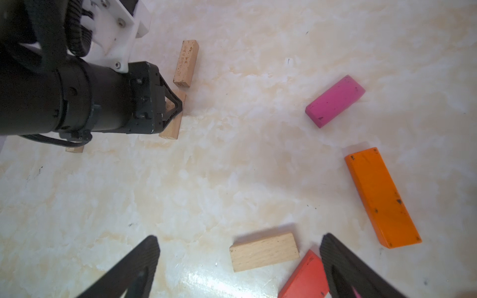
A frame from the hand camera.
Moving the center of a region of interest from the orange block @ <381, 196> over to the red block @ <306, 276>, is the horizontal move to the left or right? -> left
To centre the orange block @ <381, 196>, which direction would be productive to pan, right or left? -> right
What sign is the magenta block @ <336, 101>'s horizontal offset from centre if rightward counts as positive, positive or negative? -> positive
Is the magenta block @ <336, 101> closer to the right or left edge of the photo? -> right
